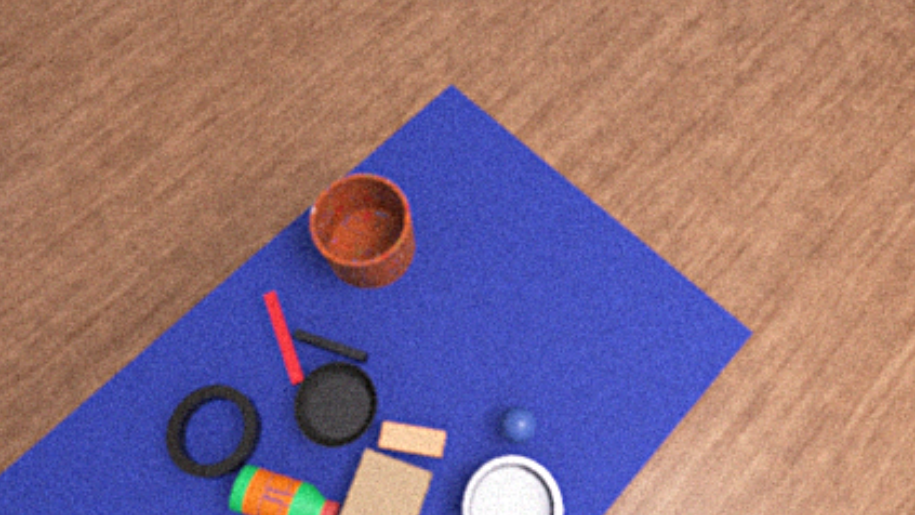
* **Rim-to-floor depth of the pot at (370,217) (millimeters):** 90
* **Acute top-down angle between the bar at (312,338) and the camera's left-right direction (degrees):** 19
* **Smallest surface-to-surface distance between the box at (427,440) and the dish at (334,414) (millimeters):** 11
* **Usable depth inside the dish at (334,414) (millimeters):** 23
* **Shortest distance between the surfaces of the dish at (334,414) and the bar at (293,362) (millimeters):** 9
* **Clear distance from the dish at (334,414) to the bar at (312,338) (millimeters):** 8
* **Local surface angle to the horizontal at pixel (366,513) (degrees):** 0
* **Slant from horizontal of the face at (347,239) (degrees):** 1
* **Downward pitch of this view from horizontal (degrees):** 70
